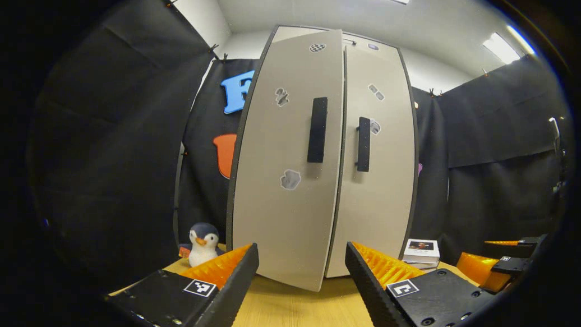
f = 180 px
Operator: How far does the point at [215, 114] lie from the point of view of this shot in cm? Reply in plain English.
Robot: 104.2 cm from the camera.
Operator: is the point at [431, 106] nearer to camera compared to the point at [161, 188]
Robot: no
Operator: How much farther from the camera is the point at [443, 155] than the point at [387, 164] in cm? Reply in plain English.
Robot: Roughly 50.1 cm.
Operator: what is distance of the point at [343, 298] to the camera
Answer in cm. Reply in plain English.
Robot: It's roughly 37.9 cm from the lens.
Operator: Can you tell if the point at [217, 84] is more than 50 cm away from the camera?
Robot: yes
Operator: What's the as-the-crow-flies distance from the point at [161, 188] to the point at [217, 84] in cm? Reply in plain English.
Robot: Estimated: 85.3 cm.
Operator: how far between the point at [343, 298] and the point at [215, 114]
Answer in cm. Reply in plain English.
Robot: I'd say 123.0 cm.
